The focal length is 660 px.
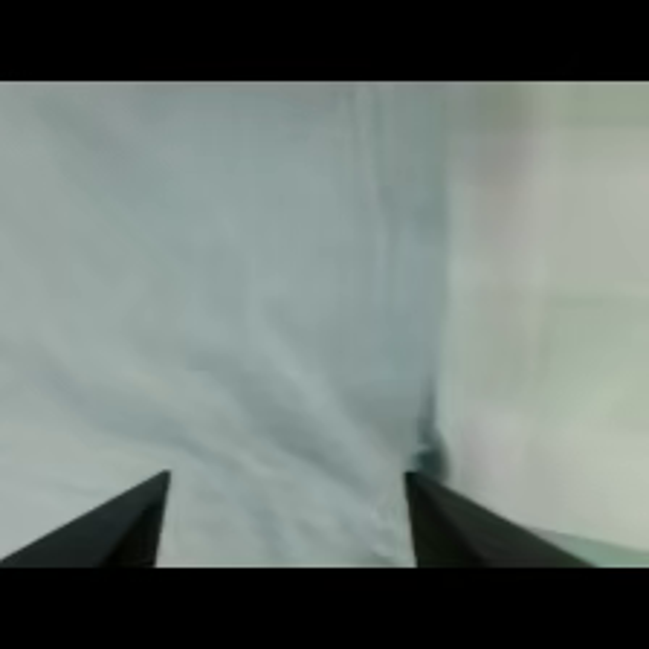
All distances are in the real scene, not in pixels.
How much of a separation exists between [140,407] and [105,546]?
0.449 ft

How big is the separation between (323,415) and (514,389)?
2.64 inches

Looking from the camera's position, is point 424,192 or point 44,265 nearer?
point 424,192

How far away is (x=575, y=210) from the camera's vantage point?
16.6 cm

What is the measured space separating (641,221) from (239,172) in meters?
0.11

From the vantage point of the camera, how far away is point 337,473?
24.6 centimetres

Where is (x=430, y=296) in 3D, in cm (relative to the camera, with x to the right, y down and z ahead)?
(4.4, -1.9, 19.5)

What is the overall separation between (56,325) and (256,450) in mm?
98

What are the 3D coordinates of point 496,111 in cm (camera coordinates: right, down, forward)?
(5.3, -6.1, 16.3)

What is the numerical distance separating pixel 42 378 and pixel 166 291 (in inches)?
3.62

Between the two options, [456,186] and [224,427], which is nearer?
[456,186]

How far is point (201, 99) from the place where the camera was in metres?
0.20

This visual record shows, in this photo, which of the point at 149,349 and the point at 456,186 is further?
the point at 149,349

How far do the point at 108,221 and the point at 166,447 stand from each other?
99mm

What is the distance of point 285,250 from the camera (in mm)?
209

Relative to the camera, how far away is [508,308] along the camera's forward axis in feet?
0.61

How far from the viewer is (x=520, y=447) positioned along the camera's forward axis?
0.674ft

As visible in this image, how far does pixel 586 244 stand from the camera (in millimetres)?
169

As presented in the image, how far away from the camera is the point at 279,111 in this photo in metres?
0.19

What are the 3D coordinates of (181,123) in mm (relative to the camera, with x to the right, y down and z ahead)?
(-31, -73, 203)

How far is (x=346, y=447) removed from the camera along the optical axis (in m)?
0.24
